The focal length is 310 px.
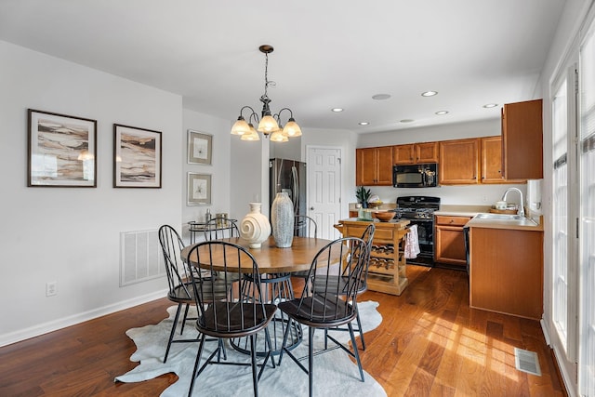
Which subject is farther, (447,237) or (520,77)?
(447,237)

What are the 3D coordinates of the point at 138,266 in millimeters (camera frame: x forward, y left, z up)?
(3299, 1689, -723)

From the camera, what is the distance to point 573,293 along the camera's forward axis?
173 cm

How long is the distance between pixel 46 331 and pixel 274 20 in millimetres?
3078

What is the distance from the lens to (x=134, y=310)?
122 inches

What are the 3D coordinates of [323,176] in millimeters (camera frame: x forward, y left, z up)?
(5586, -461, 403)

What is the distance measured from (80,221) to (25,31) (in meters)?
1.54

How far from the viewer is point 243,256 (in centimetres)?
207

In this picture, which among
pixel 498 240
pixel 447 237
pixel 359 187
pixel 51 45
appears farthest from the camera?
pixel 359 187

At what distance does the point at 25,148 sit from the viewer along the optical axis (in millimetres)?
2510

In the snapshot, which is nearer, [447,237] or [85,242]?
[85,242]

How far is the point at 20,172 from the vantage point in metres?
2.48

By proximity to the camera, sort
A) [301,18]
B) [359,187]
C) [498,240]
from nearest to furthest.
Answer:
[301,18], [498,240], [359,187]

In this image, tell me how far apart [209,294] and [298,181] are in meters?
3.35

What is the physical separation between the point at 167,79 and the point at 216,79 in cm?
49

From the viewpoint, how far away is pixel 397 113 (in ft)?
14.7

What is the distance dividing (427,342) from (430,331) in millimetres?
230

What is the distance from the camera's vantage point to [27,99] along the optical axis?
252 centimetres

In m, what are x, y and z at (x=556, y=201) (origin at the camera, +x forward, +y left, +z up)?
(2.26, -1.89, -0.02)

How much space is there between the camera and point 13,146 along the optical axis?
245 centimetres

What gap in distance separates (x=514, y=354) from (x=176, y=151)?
372 cm

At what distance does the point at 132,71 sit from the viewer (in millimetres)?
2924

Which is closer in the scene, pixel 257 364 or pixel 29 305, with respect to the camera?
pixel 257 364
